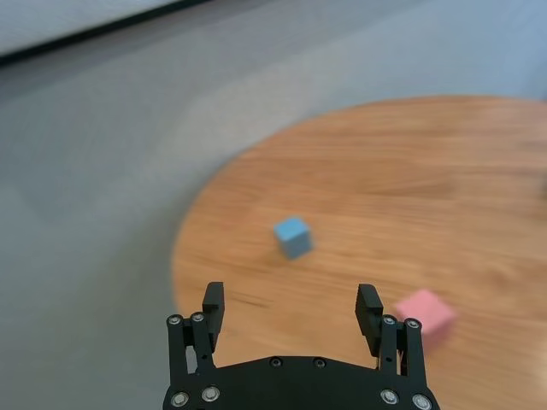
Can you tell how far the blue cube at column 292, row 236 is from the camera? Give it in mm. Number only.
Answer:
350
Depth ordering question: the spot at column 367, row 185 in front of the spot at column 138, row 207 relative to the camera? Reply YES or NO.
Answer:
YES.
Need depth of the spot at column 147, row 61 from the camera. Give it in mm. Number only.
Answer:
465
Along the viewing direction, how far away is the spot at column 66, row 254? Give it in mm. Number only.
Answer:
504
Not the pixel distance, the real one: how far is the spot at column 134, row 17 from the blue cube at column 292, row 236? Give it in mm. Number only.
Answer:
333
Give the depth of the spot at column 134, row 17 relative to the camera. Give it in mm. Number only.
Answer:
412
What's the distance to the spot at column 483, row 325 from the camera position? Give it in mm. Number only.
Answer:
260
